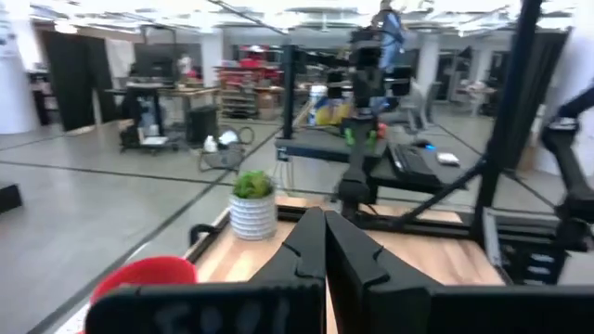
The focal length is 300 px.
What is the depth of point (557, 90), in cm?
336.7
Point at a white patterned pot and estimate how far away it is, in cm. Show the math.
Location: (254, 223)
Edges: (230, 218), (276, 215)
Span in the image = √((276 − 230)² + (218 − 215)²) = 46 px
True span ≈ 11.9 cm
Distance = focal length × true span ÷ span in the image = 300 × 11.9 ÷ 46 = 77.6 cm
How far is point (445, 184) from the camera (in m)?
1.000
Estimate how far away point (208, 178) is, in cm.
289.6
